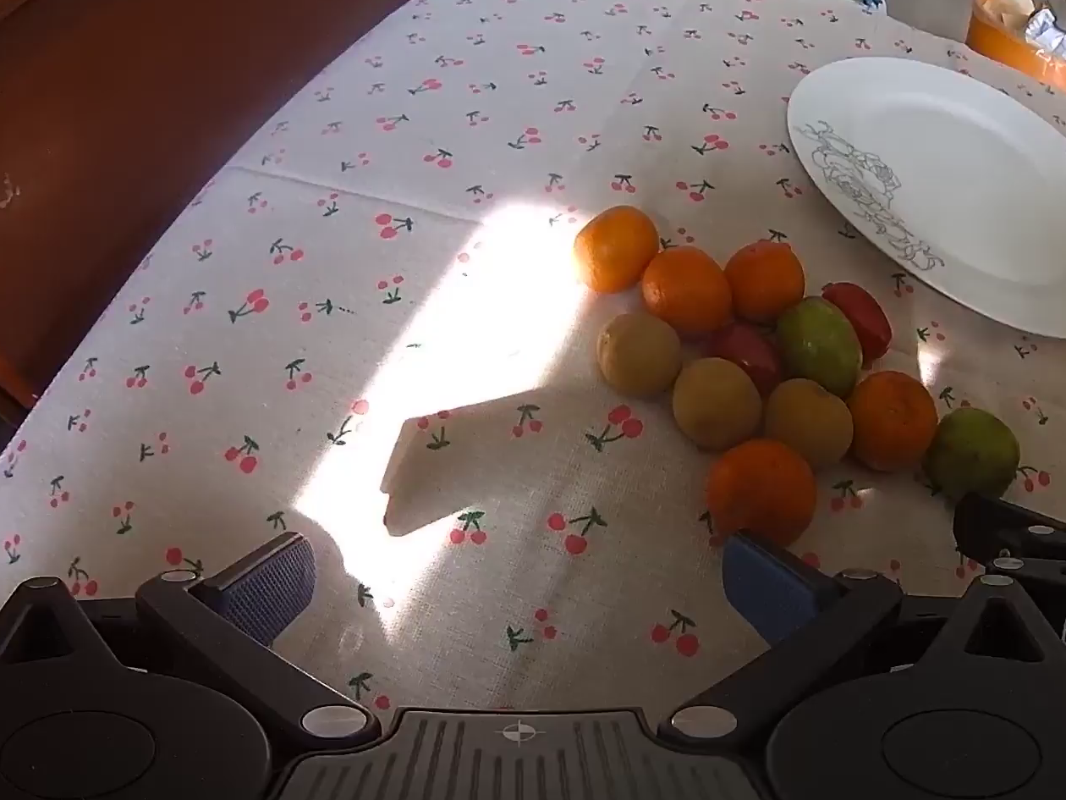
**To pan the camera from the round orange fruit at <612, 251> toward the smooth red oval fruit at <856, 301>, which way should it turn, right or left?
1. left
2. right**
2

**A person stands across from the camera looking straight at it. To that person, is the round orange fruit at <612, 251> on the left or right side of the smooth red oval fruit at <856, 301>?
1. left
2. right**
2

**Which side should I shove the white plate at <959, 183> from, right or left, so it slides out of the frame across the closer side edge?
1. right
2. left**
2

